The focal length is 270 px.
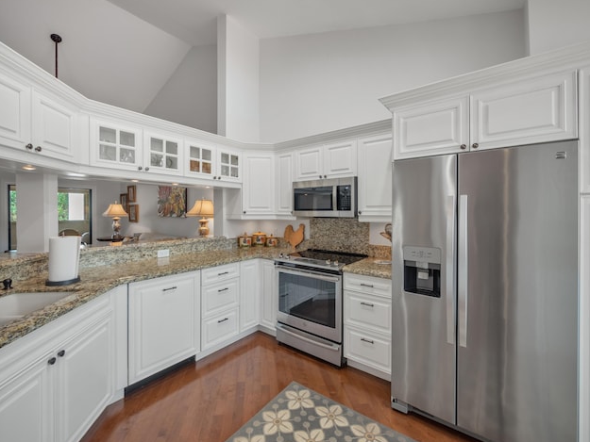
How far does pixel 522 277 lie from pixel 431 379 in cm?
87

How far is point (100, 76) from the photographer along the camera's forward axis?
160 inches

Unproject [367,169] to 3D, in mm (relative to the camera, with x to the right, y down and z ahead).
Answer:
(704, -505, 2636)

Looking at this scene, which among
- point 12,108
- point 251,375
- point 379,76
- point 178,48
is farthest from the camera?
point 178,48

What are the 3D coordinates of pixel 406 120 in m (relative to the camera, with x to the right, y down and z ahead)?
(0.77, -0.70, 1.88)

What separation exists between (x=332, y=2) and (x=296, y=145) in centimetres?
144

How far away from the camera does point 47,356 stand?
4.21 feet

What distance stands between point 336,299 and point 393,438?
1.02 metres

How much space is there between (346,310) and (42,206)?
8.75 ft

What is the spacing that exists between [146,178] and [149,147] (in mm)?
290

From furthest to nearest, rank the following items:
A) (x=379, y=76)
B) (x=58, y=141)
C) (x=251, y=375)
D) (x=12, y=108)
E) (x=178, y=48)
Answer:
(x=178, y=48) → (x=379, y=76) → (x=251, y=375) → (x=58, y=141) → (x=12, y=108)

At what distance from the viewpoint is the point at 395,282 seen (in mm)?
1935

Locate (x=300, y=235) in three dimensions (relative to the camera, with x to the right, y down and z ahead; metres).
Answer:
(0.07, 0.18, 3.43)

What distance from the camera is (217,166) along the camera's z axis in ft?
10.1

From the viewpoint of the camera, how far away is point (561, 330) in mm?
1419

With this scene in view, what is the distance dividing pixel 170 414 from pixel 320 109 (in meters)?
3.29

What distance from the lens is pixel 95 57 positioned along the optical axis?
3745 millimetres

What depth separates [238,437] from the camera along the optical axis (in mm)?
1694

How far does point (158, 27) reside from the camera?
365 cm

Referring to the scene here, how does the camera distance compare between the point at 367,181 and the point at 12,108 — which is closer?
the point at 12,108

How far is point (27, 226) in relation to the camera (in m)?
2.17

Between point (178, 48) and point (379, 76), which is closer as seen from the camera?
point (379, 76)

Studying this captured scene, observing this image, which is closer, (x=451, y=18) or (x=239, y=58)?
(x=451, y=18)
